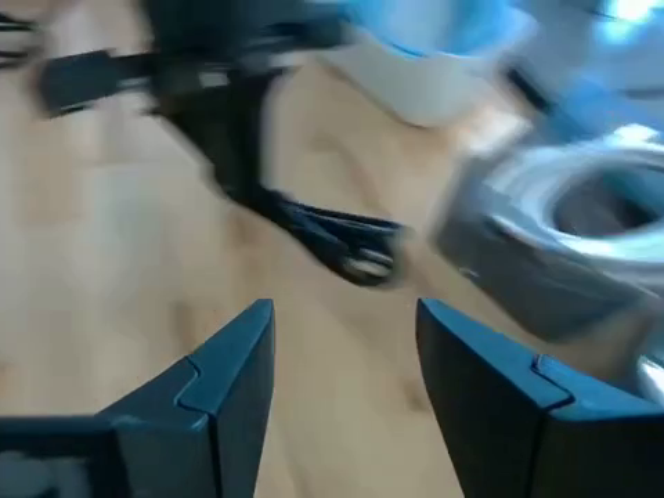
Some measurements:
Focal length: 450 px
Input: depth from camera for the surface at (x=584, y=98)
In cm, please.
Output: I'd estimate 37.8 centimeters.
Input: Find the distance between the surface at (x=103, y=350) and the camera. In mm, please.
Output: 252 millimeters, roughly.
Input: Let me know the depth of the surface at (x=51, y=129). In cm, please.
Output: Roughly 34.0 centimeters from the viewpoint.
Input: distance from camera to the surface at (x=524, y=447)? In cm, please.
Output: About 6.5 centimeters.
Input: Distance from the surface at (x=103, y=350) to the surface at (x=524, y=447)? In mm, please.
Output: Estimated: 248 millimeters.
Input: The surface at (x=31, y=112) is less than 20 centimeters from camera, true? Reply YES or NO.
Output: NO
